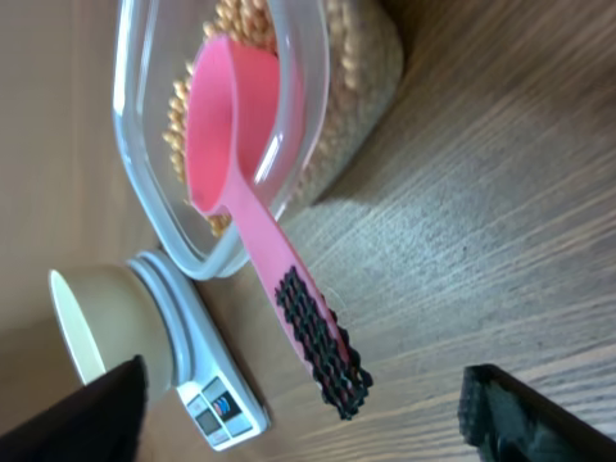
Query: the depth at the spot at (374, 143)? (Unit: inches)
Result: 7.6 inches.
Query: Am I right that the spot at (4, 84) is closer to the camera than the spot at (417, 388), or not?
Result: No.
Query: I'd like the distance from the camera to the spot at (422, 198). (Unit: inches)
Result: 7.2 inches.
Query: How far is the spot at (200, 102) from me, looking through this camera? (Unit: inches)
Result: 7.9 inches.
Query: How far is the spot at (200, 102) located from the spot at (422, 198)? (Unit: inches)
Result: 4.5 inches.
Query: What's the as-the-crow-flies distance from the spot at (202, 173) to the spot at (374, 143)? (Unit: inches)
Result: 3.3 inches.
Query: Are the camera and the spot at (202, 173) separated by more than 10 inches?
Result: No.
